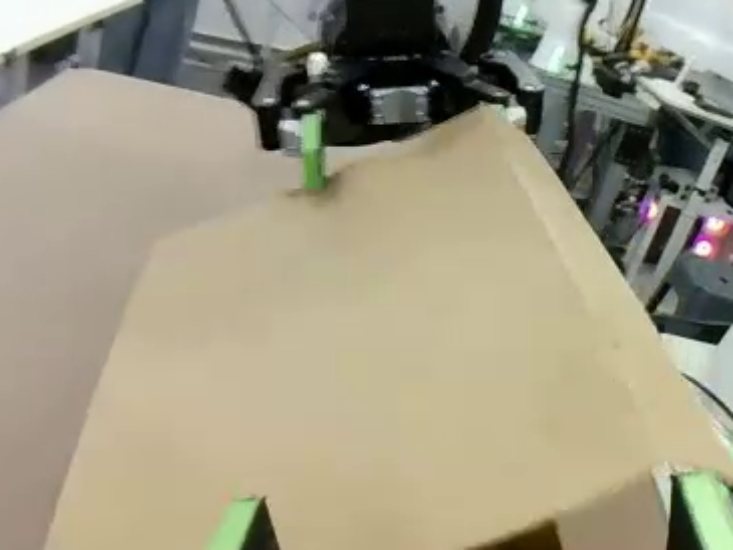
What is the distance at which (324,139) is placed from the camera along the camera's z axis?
0.391 metres

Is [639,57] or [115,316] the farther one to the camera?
[639,57]

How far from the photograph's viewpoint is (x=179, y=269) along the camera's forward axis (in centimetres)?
35.1

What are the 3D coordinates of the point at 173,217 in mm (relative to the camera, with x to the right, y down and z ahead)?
(-156, -46, 575)

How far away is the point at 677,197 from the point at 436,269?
2272mm

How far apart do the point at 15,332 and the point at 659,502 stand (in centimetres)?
41.2

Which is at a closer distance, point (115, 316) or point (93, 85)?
point (115, 316)

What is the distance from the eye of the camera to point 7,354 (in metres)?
0.394

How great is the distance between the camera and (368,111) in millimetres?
400

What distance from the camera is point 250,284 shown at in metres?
0.311

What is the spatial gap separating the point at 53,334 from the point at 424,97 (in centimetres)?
26.2

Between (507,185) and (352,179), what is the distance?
0.308 ft

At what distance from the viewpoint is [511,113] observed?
0.372 metres

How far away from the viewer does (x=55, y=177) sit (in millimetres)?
584

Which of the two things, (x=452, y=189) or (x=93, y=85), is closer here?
(x=452, y=189)

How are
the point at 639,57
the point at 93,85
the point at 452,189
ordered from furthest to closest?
the point at 639,57, the point at 93,85, the point at 452,189

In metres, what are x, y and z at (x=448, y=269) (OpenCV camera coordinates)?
(0.029, -0.002, 0.260)

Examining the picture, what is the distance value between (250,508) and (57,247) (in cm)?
41.8

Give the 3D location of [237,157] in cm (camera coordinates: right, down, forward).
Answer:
(-12.8, -11.5, 70.8)

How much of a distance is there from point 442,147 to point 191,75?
3.481 metres

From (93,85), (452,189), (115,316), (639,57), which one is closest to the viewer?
(452,189)

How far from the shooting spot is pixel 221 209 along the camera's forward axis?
1.983 feet

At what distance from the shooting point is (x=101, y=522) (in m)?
0.222
